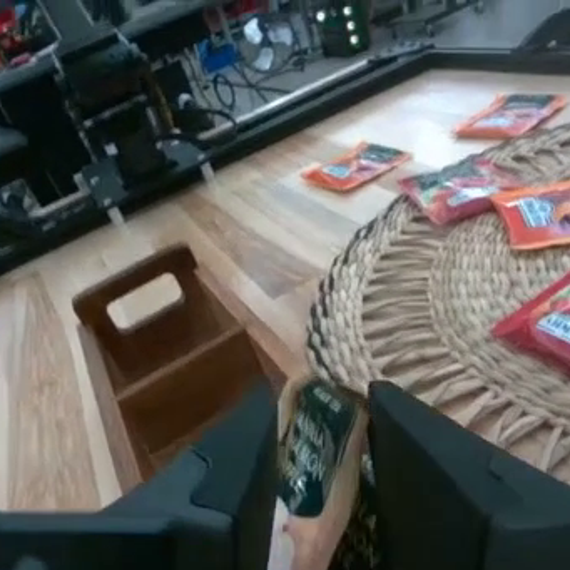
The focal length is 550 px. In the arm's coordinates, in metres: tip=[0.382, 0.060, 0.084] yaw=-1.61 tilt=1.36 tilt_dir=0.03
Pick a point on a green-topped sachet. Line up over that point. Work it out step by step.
Green-topped sachet: pixel (311, 443)
Spot straight below the gripper: (354, 488)
Gap right in the image ≈ -0.009 m
Gap up in the image ≈ 0.014 m
Image right, in the arm's axes = (cos(yaw), sin(yaw)) = (cos(-1.61), sin(-1.61)) = (-0.039, -0.999)
Image up, in the arm's axes = (-sin(yaw), cos(yaw)) = (0.999, -0.039)
Move = gap right × image right + gap up × image up = -0.009 × (-0.039, -0.999) + 0.014 × (0.999, -0.039) = (0.014, 0.008) m
New position = tip + move = (0.382, 0.060) + (0.014, 0.008) = (0.396, 0.068) m
Distance to move = √(0.014² + 0.008²) = 0.016 m
Lined up before moving (within 0.02 m)? 0.016 < 0.02, so yes
